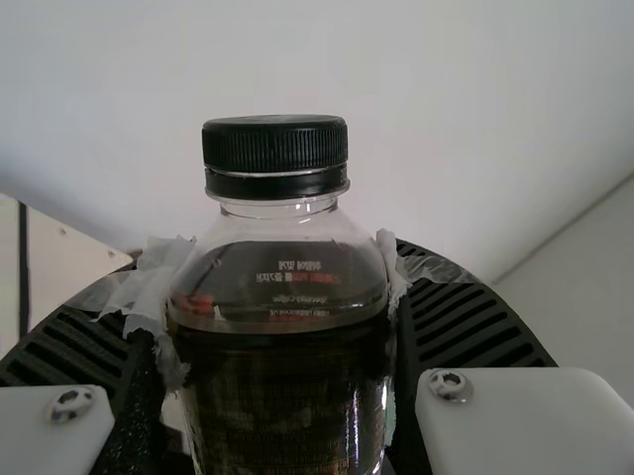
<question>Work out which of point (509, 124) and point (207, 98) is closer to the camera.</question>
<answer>point (207, 98)</answer>
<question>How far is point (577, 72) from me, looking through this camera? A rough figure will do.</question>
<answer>683 mm</answer>
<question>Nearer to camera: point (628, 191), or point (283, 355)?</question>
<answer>point (283, 355)</answer>
